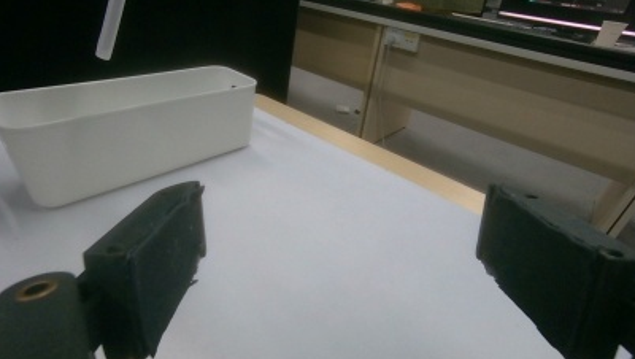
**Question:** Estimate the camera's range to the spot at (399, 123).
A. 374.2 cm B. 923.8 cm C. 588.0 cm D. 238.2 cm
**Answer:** D. 238.2 cm

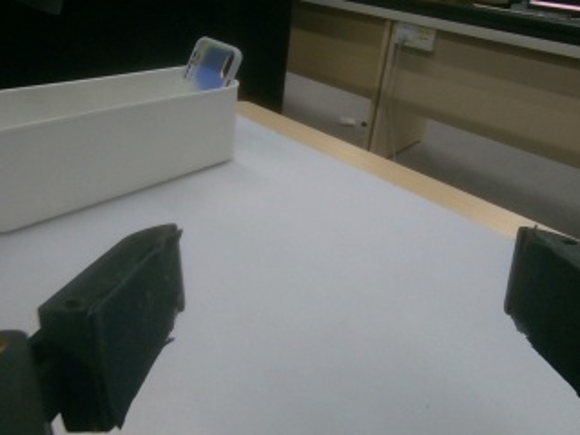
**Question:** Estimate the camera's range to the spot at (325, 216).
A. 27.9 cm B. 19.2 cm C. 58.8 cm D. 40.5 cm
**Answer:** D. 40.5 cm

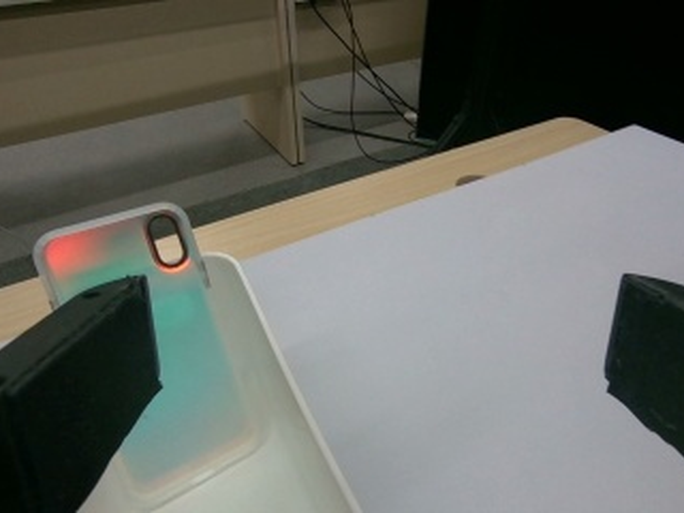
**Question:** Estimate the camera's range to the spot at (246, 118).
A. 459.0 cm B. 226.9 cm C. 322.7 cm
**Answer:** B. 226.9 cm

